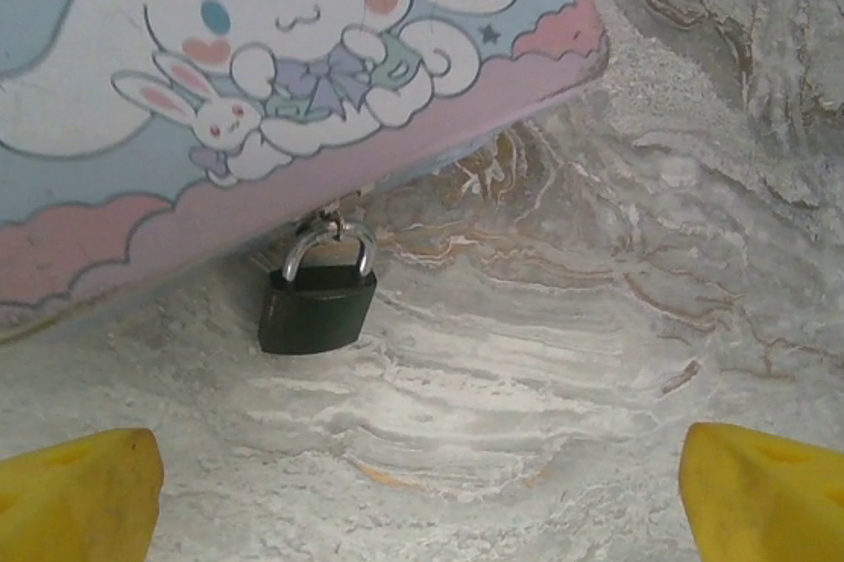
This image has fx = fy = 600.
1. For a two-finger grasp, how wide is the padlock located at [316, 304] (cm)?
3.2cm
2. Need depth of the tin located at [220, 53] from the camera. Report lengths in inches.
5.0in
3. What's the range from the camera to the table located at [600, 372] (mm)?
236mm
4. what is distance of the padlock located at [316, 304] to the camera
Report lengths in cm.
17.1cm
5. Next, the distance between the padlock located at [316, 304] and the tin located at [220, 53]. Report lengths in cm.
7.5cm
